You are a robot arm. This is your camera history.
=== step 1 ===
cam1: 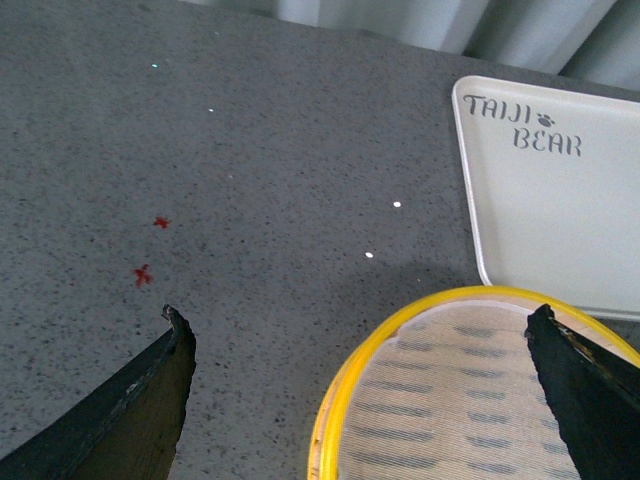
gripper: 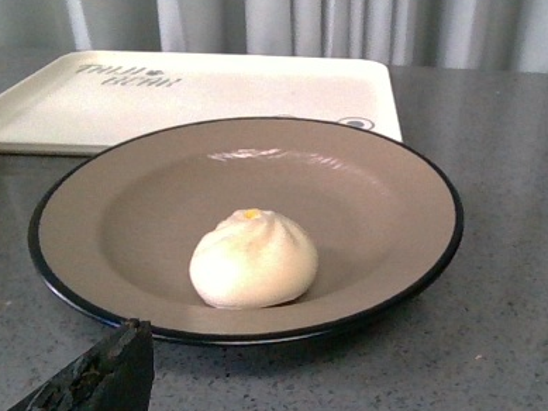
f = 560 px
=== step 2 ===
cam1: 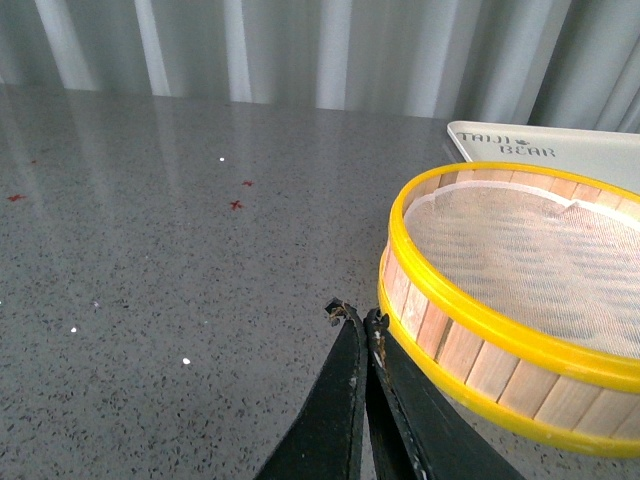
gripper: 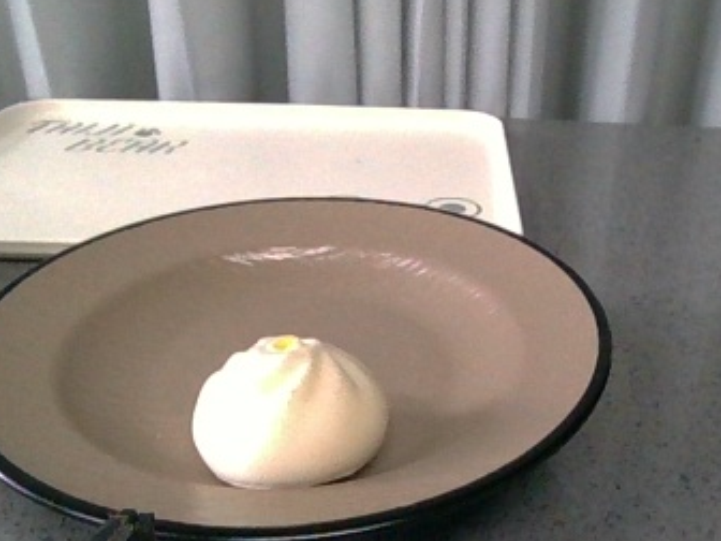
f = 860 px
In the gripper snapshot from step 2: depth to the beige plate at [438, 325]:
35 cm
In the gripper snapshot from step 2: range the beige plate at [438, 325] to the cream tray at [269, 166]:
30 cm
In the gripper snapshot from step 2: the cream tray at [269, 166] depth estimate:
62 cm
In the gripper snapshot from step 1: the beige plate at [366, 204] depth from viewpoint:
34 cm
